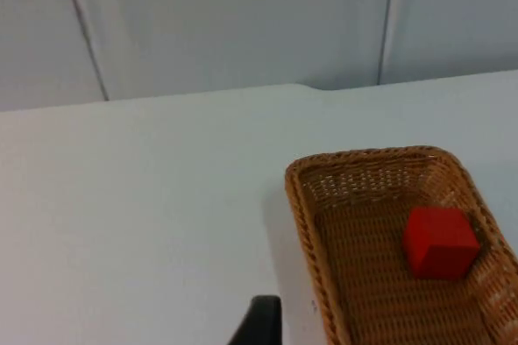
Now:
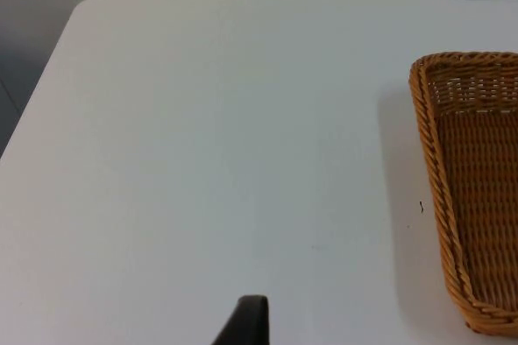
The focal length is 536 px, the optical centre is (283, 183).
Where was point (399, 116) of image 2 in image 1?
[282, 215]
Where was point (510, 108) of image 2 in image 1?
[380, 196]
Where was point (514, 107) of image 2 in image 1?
[384, 195]
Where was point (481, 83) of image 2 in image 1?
[351, 178]
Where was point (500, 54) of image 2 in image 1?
[363, 151]
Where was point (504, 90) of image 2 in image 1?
[372, 182]
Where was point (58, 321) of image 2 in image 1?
out of view
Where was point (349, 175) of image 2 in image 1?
[240, 285]
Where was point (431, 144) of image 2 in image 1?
[311, 250]
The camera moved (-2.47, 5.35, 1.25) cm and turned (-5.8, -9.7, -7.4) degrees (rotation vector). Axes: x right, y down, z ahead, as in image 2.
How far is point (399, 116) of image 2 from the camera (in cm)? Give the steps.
Match in image 1: (282, 215)
Lens distortion: small
Corrected for the turn = (282, 215) rotated by (5.8, 9.7, 7.4) degrees = (373, 166)
Disparity in y = 166 - 116 = 50 px
Pixels from centre = 166 - 183 = -17 px
Depth = (focal length × move down - pixels from centre × move ahead) / disparity = (536 × 5.35 - (-17) × 1.25) / 50 = (2867.6 - (-21.25)) / 50 = 2888.85 / 50 = 57.8 cm
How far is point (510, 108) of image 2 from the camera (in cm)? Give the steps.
Match in image 1: (380, 196)
Lens distortion: small
Corrected for the turn = (380, 196) rotated by (5.8, 9.7, 7.4) degrees = (479, 160)
Disparity in y = 160 - 108 = 52 px
Pixels from centre = 160 - 183 = -23 px
Depth = (focal length × move down - pixels from centre × move ahead) / disparity = (536 × 5.35 - (-23) × 1.25) / 52 = (2867.6 - (-28.75)) / 52 = 2896.35 / 52 = 55.7 cm
